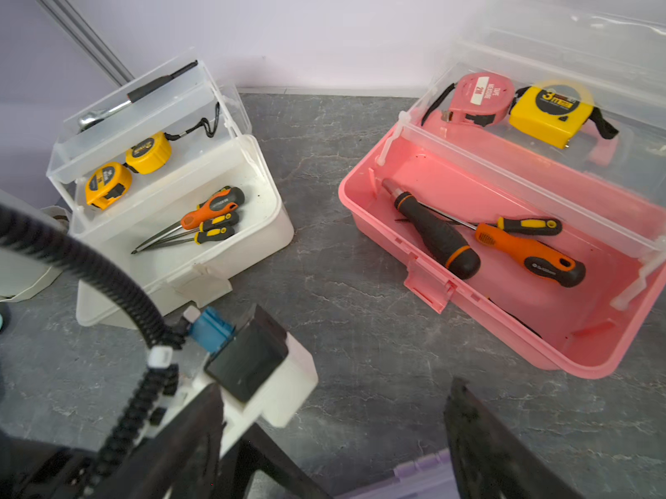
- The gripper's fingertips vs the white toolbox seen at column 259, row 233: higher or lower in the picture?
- Lower.
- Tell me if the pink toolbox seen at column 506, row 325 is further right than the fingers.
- Yes.
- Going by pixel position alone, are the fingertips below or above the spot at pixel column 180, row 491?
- Above.
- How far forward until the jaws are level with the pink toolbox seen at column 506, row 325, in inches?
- 4.5 in.
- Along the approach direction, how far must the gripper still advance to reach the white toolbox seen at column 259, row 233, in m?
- 0.239 m.
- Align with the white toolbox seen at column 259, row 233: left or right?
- Left.
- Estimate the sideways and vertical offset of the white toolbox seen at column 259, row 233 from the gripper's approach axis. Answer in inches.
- Left by 3.4 in and down by 2.0 in.
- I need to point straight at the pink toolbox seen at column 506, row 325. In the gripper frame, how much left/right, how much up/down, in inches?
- Right by 5.5 in and down by 2.7 in.
